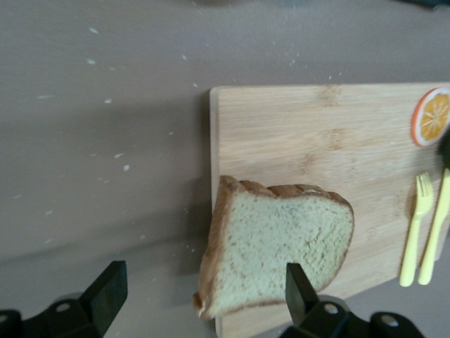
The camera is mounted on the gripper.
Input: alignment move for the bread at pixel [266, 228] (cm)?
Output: 4.2 cm right, then 0.9 cm up
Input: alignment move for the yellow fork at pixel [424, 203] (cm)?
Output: 23.3 cm right, then 0.6 cm up
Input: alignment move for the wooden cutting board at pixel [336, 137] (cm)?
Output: 10.6 cm right, then 7.9 cm up
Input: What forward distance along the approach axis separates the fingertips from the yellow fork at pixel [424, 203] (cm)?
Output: approximately 13.7 cm
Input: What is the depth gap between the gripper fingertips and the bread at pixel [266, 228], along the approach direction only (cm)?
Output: approximately 4.8 cm
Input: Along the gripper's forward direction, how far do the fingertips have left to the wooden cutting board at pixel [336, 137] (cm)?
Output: approximately 8.0 cm
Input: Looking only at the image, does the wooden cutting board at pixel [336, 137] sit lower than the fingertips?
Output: no
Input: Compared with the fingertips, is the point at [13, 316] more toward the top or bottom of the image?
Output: bottom
